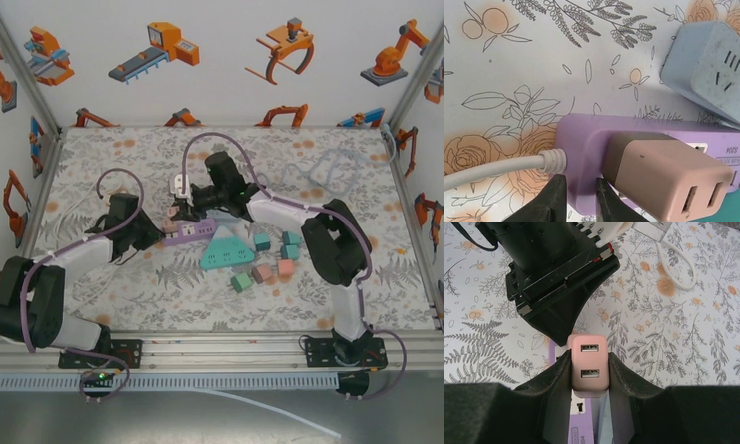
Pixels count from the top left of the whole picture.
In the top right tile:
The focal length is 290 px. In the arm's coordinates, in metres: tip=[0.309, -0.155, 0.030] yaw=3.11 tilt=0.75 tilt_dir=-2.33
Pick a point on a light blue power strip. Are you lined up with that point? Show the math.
Light blue power strip: pixel (734, 78)
Where the gripper would land if it went straight down: (579, 182)
Offset right in the picture: about 0.118 m
Offset up in the picture: about 0.046 m
Picture right, in the arm's axes = (cos(yaw), sin(yaw)) = (cos(3.11), sin(3.11)) = (-1.000, 0.032)
Picture up, in the arm's axes = (-sin(yaw), cos(yaw)) = (-0.032, -1.000)
Move = offset right * picture right + offset up * picture up = 0.118 * (-1.000, 0.032) + 0.046 * (-0.032, -1.000) = (-0.119, -0.042) m
Goal = tip + move = (0.309, -0.155) + (-0.119, -0.042) = (0.190, -0.197) m
Length of the move = sqrt((-0.119)^2 + (-0.042)^2) = 0.126 m
Lined up (within 0.02 m)? 0.126 >= 0.02, so no
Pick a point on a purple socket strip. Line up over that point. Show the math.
Purple socket strip: pixel (583, 150)
Where the gripper would land if it went straight down: (579, 182)
Offset right in the picture: about -0.001 m
Offset up in the picture: about 0.019 m
Picture right, in the arm's axes = (cos(yaw), sin(yaw)) = (cos(3.11), sin(3.11)) = (-1.000, 0.032)
Picture up, in the arm's axes = (-sin(yaw), cos(yaw)) = (-0.032, -1.000)
Move = offset right * picture right + offset up * picture up = -0.001 * (-1.000, 0.032) + 0.019 * (-0.032, -1.000) = (0.000, -0.019) m
Goal = tip + move = (0.309, -0.155) + (0.000, -0.019) = (0.309, -0.174) m
Length of the move = sqrt(0.000^2 + (-0.019)^2) = 0.019 m
Lined up before the move (within 0.02 m)? 0.019 < 0.02, so yes
